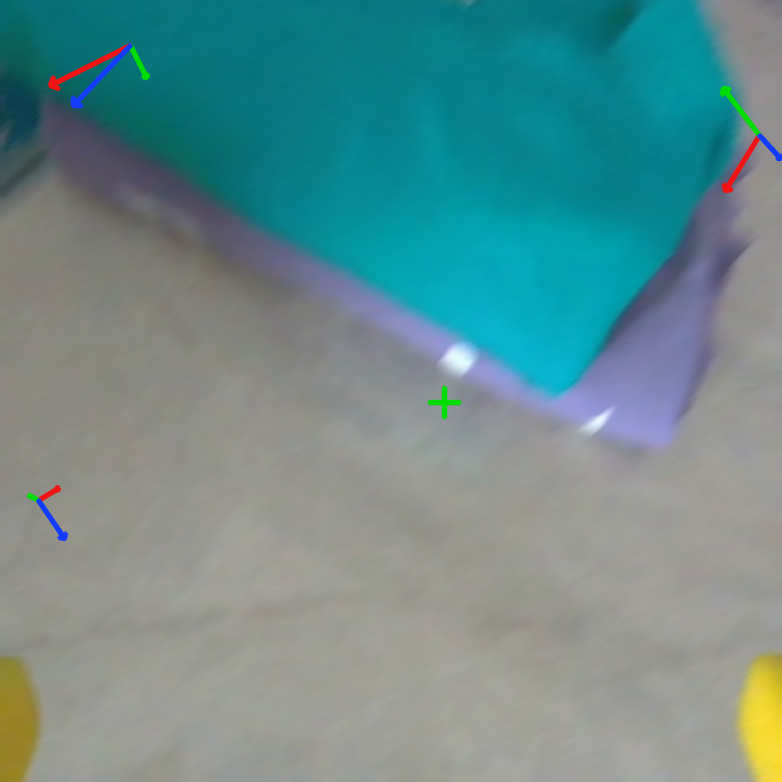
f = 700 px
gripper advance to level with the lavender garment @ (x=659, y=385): 14.4 cm
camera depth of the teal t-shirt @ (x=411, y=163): 19.7 cm
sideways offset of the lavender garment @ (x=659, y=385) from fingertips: right by 9.1 cm
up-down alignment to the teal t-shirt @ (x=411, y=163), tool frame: up by 5.4 cm
